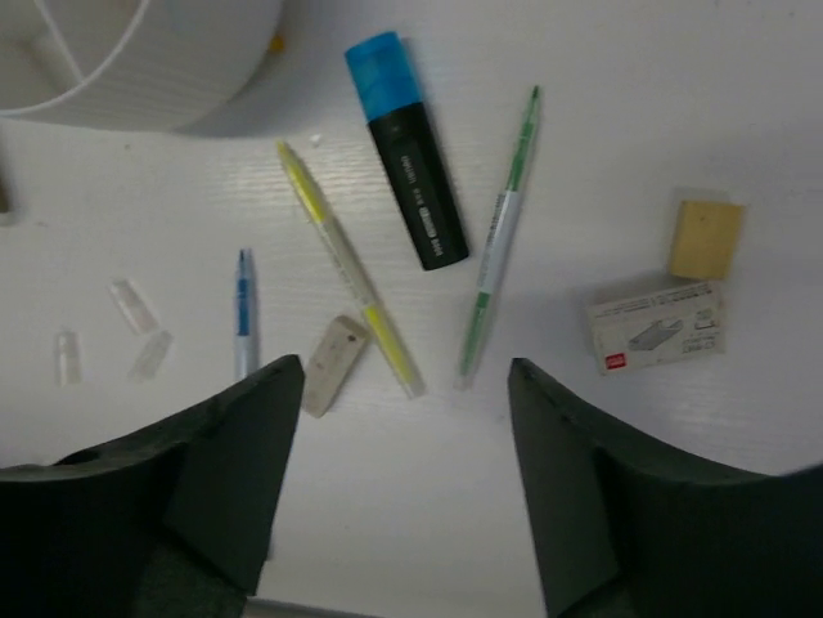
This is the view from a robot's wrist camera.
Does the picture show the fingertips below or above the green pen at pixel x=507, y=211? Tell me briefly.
In the picture, the fingertips are below the green pen at pixel x=507, y=211.
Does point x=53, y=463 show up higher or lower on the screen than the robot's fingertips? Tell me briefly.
Point x=53, y=463 is lower in the image.
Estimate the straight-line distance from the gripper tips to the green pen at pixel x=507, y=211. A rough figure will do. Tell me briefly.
0.11 meters, roughly.
